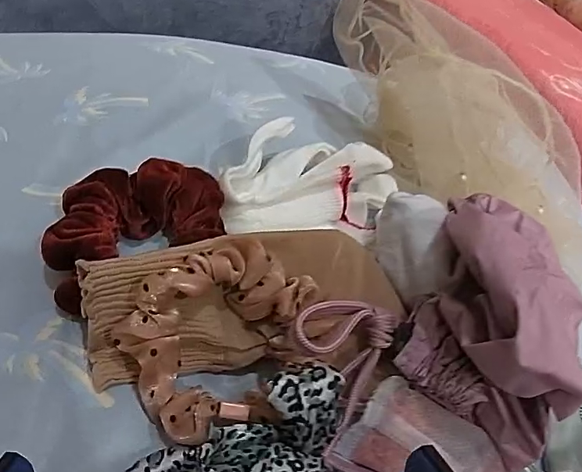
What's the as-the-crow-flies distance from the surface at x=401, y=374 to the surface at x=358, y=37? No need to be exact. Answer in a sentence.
It's about 20 cm.
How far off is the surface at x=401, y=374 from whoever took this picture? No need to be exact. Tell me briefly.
About 17 cm from the camera.
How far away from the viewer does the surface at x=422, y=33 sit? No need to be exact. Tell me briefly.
Somewhere near 23 cm.
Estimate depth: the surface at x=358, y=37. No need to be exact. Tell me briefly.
Maybe 27 cm.
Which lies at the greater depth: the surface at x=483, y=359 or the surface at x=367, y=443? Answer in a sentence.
The surface at x=367, y=443 sits farther back.
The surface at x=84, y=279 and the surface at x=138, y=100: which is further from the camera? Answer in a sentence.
The surface at x=138, y=100 lies farther out.
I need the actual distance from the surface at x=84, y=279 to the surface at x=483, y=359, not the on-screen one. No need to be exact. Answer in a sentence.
They're about 13 cm apart.
